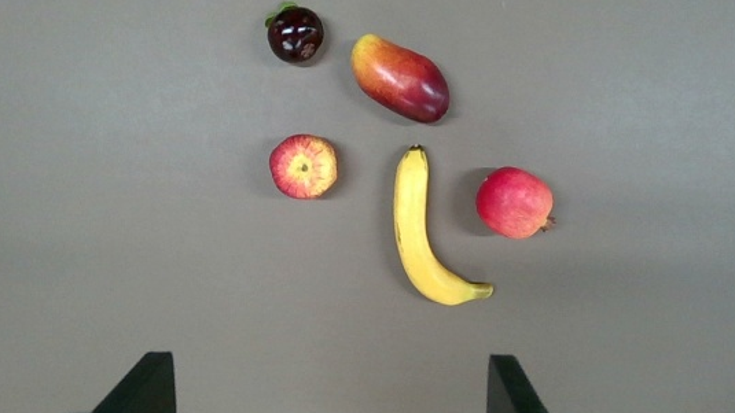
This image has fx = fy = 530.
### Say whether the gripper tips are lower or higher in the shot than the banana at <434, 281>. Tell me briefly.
The gripper tips are lower in the shot.

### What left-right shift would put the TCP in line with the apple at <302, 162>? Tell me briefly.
Probably 5 cm left.

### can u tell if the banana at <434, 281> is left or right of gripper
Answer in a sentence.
I'd say right.

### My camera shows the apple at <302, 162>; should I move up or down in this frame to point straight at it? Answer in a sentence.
Go up to aim at the apple at <302, 162>.

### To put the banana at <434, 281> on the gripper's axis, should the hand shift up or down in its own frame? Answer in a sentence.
It's down in the gripper's frame.

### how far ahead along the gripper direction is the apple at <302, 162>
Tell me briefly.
40 cm ahead.

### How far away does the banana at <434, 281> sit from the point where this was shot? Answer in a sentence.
I'd say 59 cm.

